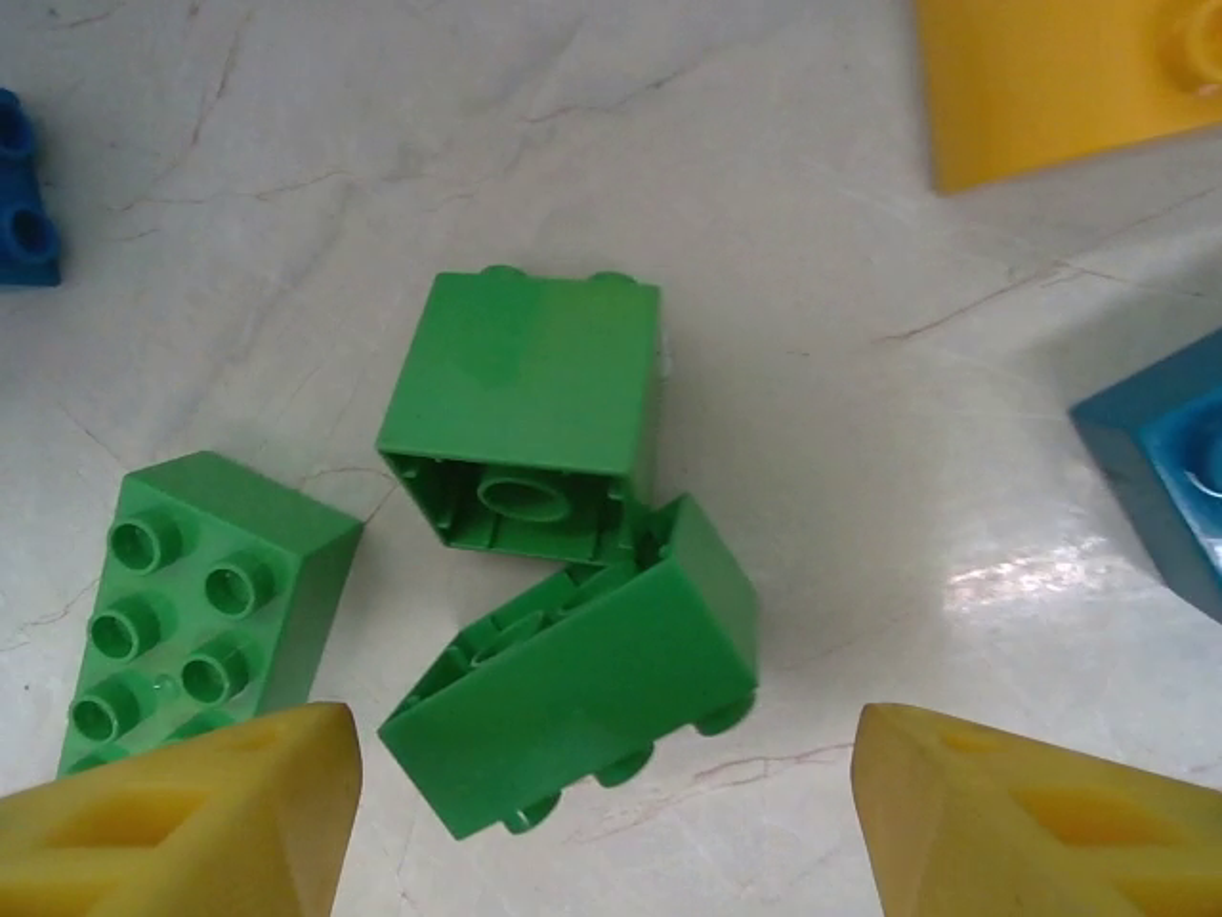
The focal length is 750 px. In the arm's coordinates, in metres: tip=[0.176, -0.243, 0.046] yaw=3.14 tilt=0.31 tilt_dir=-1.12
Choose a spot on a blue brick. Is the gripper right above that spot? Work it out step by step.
Blue brick: at (1152, 428)
Where the gripper would land: (607, 739)
Error right in the image ≈ 0.064 m
Error up in the image ≈ 0.039 m
Image right, in the arm's axes = (cos(yaw), sin(yaw)) = (cos(3.14), sin(3.14)) = (-1.000, 0.002)
Image up, in the arm's axes = (-sin(yaw), cos(yaw)) = (-0.002, -1.000)
Move = error right × image right + error up × image up = 0.064 × (-1.000, 0.002) + 0.039 × (-0.002, -1.000) = (-0.064, -0.039) m
Target = tip + move = (0.176, -0.243) + (-0.064, -0.039) = (0.112, -0.282) m
Distance to move = √((-0.064)² + (-0.039)²) = 0.075 m
Lined up (within 0.02 m)? 0.075 ≥ 0.02, so no
